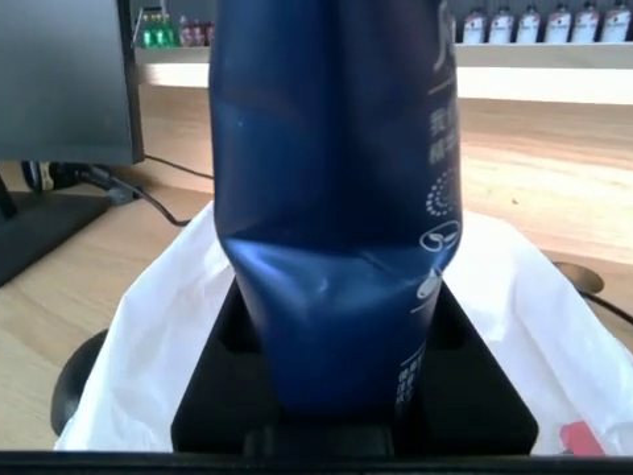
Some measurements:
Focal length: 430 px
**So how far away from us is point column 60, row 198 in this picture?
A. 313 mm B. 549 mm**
B.

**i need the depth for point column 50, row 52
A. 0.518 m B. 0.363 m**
B.

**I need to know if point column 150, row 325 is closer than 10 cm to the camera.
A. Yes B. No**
B.

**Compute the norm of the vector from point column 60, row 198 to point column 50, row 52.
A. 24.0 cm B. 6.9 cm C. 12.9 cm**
A.

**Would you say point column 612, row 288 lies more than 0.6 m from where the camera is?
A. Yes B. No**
B.

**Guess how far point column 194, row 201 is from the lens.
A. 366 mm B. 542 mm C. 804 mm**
B.

